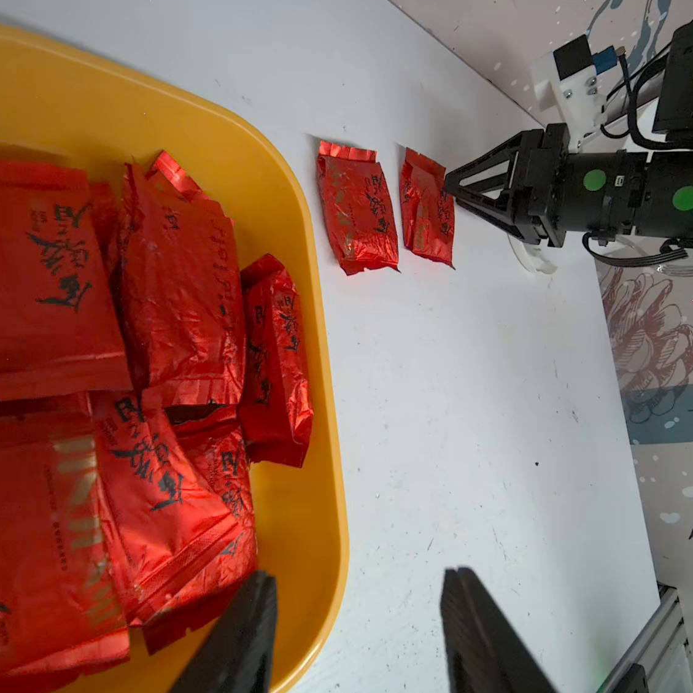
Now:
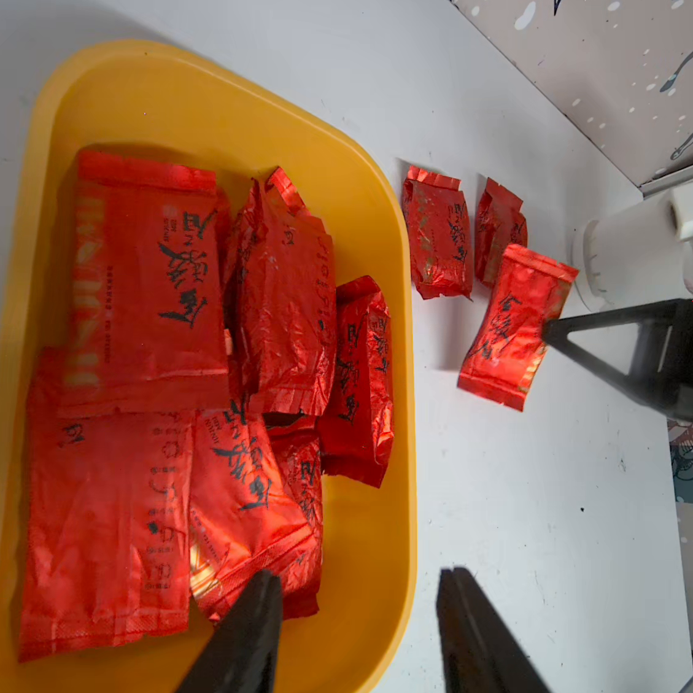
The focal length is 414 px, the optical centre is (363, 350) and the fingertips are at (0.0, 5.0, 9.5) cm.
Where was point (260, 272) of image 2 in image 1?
[140, 261]
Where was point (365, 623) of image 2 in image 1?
[302, 604]
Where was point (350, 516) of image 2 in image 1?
[281, 501]
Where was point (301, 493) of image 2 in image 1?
[224, 485]
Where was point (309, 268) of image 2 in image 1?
[202, 252]
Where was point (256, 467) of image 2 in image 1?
[163, 463]
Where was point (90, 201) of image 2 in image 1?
out of view
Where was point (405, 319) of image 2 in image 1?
[313, 293]
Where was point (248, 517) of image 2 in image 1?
[161, 515]
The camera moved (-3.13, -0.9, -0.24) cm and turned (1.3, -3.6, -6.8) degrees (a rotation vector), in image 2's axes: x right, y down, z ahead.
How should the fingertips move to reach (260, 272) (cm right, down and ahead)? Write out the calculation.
Same point in image 1: (140, 261)
Lens distortion: small
Without the rotation = (140, 261) rotated by (-1.3, 3.6, 6.8) degrees = (184, 250)
Parallax in x = 184 - 260 = -76 px
Pixels from centre = 184 - 363 = -179 px
Depth = (focal length × move right - pixels from centre × move ahead) / parallax = (414 × (-3.13) - (-179) × (-0.24)) / (-76) = (-1295.82 - 42.96) / (-76) = -1338.78 / (-76) = 17.6 cm
Right of the camera ≈ -4.4 cm
Down from the camera ≈ -3.1 cm
Offset = (right, down, depth) - fingertips = (-4.4, -3.1, 17.6) - (0.0, 5.0, 9.5) = (-4.4, -8.1, 8.1) cm
Between the fingers? no
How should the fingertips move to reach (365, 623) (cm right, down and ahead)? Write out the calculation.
Same point in image 1: (302, 604)
Lens distortion: small
Without the rotation = (302, 604) rotated by (-1.3, 3.6, 6.8) degrees = (297, 607)
Parallax in x = 297 - 365 = -68 px
Pixels from centre = 297 - 363 = -66 px
Depth = (focal length × move right - pixels from centre × move ahead) / parallax = (414 × (-3.13) - (-66) × (-0.24)) / (-68) = (-1295.82 - 15.84) / (-68) = -1311.66 / (-68) = 19.3 cm
Right of the camera ≈ 0.1 cm
Down from the camera ≈ 11.9 cm
Offset = (right, down, depth) - fingertips = (0.1, 11.9, 19.3) - (0.0, 5.0, 9.5) = (0.1, 6.9, 9.8) cm
Between the fingers? no
